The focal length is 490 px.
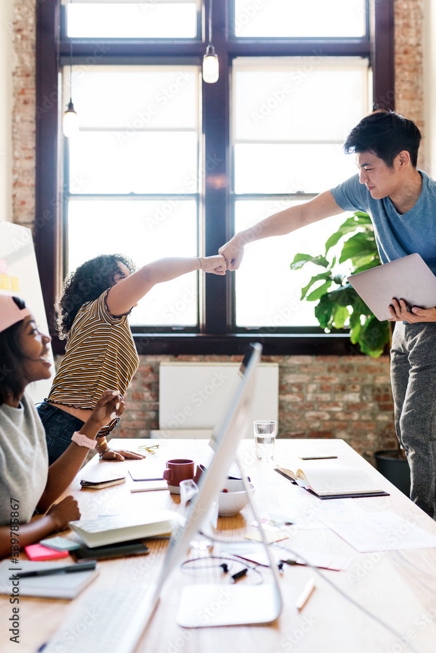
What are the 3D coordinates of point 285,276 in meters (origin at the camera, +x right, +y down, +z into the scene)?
(0.46, -0.34, 3.38)

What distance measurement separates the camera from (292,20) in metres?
3.42

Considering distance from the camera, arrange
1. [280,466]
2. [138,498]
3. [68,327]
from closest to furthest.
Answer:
[138,498]
[280,466]
[68,327]

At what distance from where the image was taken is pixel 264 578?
76 cm

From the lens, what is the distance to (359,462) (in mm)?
1432

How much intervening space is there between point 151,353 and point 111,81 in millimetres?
1891

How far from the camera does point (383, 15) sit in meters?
3.28

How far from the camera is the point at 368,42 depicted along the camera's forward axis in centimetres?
334

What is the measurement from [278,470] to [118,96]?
2964 millimetres

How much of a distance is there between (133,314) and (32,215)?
95 centimetres

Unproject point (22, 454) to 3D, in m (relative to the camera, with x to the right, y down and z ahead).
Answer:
(-0.38, 0.25, 0.96)

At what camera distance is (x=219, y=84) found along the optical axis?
10.9 feet

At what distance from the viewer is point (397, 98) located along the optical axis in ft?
10.8

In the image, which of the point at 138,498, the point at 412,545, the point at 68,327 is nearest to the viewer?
the point at 412,545

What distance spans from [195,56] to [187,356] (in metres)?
2.03

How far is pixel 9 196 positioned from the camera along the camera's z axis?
3.33 metres

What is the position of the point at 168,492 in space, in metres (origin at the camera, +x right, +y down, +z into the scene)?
(-0.12, 0.40, 1.18)

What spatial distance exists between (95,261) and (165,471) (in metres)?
1.00

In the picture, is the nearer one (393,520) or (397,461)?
(393,520)

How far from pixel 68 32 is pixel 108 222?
133cm

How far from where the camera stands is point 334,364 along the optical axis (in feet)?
10.7

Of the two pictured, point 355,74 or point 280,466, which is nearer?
point 280,466

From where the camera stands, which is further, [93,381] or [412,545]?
[93,381]
